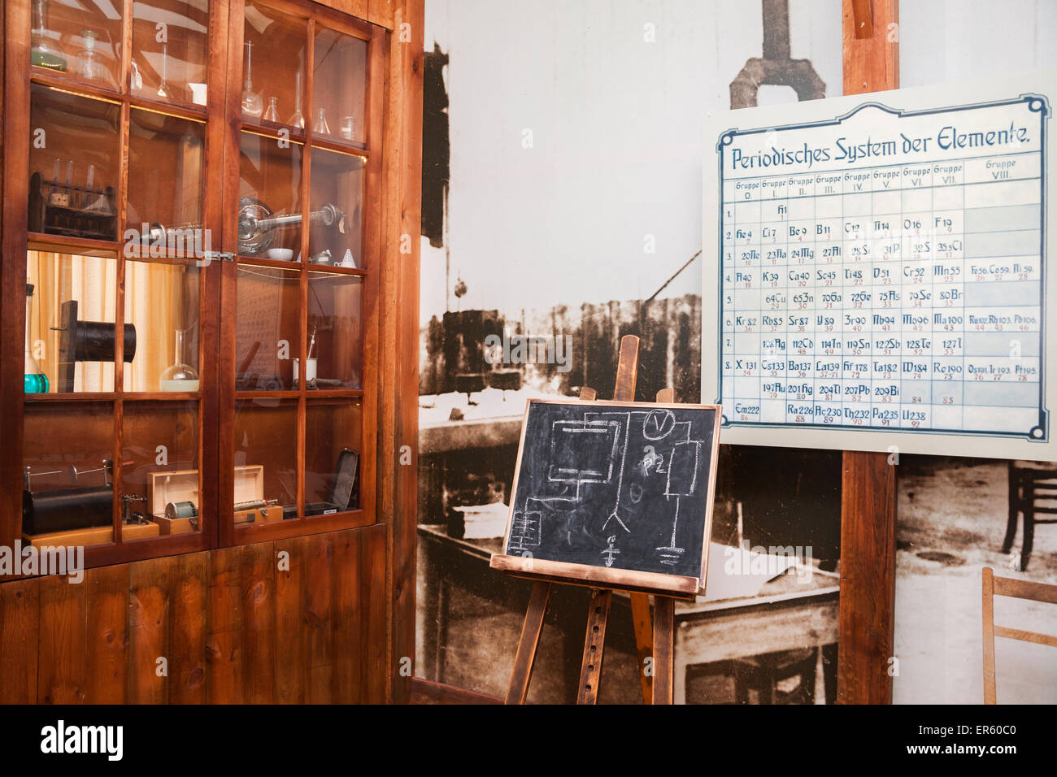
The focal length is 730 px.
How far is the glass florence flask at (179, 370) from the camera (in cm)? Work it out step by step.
Endpoints: (179, 329), (179, 391)
Physical size ~ 19.9 cm
Apparent size = 391 - 329 = 62 px
Distance from the camera = focal length * physical size / apparent size = 730 * 19.9 / 62 = 234.3 cm
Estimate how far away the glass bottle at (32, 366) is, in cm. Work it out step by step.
Endpoints: (33, 284), (33, 394)
Physical size ~ 30.8 cm
Apparent size = 394 - 284 = 110 px
Distance from the camera = focal length * physical size / apparent size = 730 * 30.8 / 110 = 204.4 cm
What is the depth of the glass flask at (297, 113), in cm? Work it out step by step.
Endpoints: (301, 72), (291, 126)
Physical size ~ 19.8 cm
Apparent size = sqrt((301 - 291)**2 + (126 - 72)**2) = 55 px
Distance from the camera = focal length * physical size / apparent size = 730 * 19.8 / 55 = 262.8 cm
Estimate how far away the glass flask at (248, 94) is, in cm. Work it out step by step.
Endpoints: (250, 40), (250, 116)
Physical size ~ 26.2 cm
Apparent size = 116 - 40 = 76 px
Distance from the camera = focal length * physical size / apparent size = 730 * 26.2 / 76 = 251.7 cm
